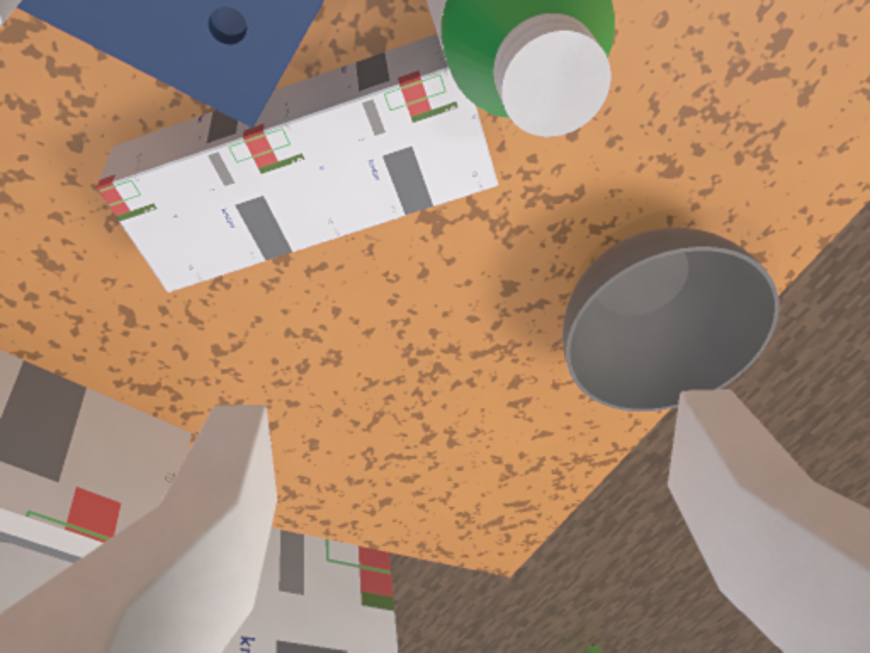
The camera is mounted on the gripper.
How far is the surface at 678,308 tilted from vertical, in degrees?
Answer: Approximately 48 degrees.
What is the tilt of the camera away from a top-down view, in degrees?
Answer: Approximately 41 degrees.
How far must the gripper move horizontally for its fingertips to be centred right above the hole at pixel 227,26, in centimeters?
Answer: Approximately 5.1 centimeters.
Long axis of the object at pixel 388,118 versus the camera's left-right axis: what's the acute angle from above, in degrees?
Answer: Approximately 17 degrees.
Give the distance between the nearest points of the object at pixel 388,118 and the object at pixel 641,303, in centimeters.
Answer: Approximately 6.5 centimeters.
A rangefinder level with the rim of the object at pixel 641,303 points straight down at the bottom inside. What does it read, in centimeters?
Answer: Approximately 4.5 centimeters.
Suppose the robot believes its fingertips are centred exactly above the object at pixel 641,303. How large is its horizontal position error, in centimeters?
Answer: Approximately 19.2 centimeters.
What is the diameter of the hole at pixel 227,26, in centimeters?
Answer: Approximately 1.1 centimeters.
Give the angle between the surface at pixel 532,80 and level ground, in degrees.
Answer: Approximately 0 degrees.
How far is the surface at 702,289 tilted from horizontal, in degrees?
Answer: Approximately 45 degrees.
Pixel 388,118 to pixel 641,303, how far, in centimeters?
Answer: Approximately 18.4 centimeters.
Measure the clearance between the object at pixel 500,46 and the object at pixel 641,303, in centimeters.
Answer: Approximately 9.9 centimeters.
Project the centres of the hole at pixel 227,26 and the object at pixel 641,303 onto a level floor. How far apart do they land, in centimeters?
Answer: Approximately 23.6 centimeters.
